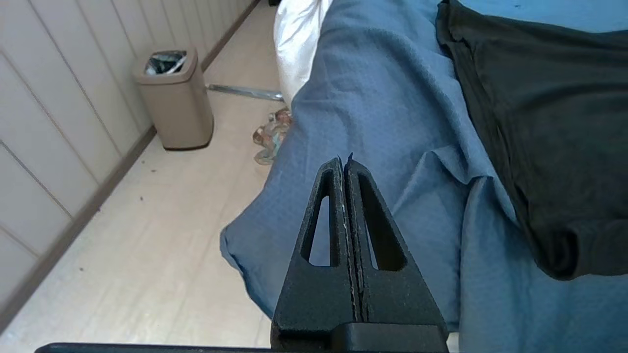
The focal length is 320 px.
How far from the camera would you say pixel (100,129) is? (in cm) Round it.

106 cm

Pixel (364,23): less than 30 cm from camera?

No

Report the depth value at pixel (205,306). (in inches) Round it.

37 in

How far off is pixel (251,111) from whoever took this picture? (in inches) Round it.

57 in

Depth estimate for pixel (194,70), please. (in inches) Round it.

42 in

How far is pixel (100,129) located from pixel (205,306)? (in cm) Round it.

67 cm

